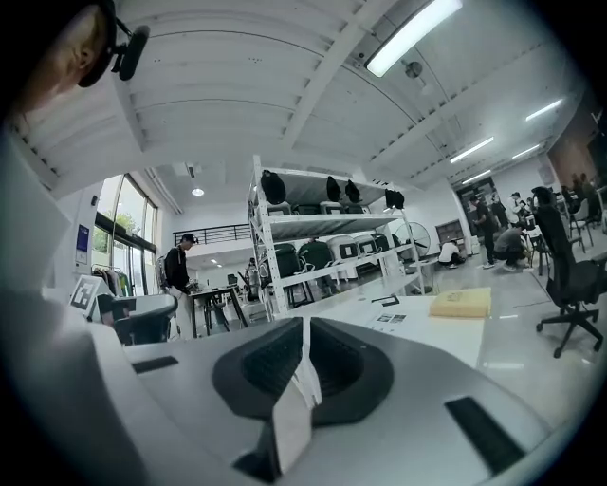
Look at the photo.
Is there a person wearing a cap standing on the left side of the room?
Yes, there is.

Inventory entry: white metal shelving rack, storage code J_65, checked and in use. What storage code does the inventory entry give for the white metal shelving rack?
The storage code given for the rack is J_65.

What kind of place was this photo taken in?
It was taken in a large indoor workspace with white walls, a high ceiling and a shiny floor.

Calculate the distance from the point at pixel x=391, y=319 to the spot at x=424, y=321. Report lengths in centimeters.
Approx. 14 cm

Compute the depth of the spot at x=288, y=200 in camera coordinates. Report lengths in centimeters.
Approx. 157 cm

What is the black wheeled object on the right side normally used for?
Sitting on

